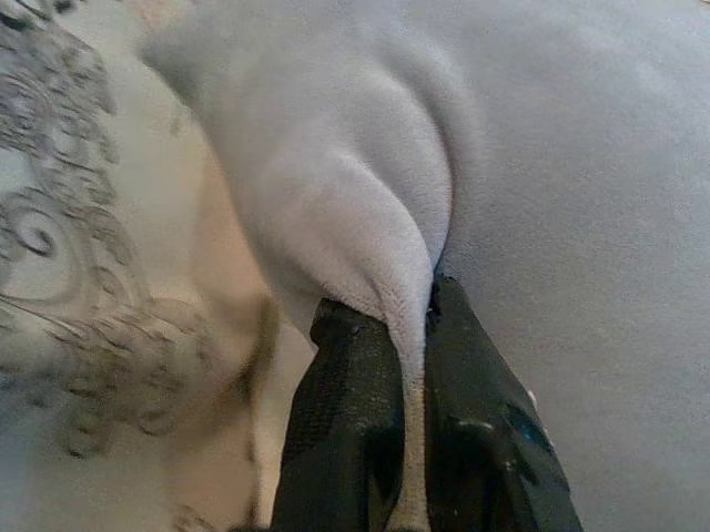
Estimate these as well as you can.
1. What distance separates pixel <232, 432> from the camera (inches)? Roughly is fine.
11in
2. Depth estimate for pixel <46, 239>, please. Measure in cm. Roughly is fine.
20cm
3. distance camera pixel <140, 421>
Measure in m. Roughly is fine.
0.21m
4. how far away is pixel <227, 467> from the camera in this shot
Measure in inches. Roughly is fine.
10in
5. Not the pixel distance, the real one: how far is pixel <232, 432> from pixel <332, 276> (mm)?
244mm
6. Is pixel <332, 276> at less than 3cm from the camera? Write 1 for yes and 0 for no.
0
